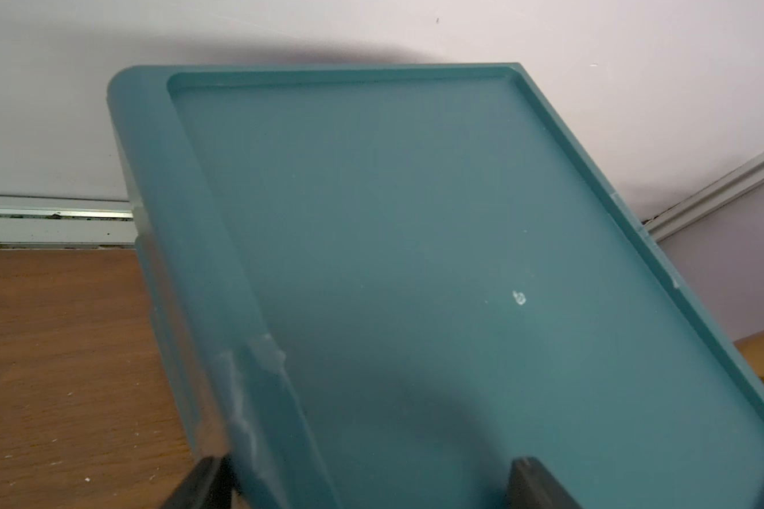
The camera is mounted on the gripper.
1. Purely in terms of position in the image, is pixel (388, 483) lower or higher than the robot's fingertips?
lower
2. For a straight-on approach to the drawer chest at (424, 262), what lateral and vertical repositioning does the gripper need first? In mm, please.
right by 15 mm, up by 24 mm
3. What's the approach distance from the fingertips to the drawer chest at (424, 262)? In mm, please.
45 mm
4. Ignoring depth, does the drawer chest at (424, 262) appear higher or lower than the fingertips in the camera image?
higher
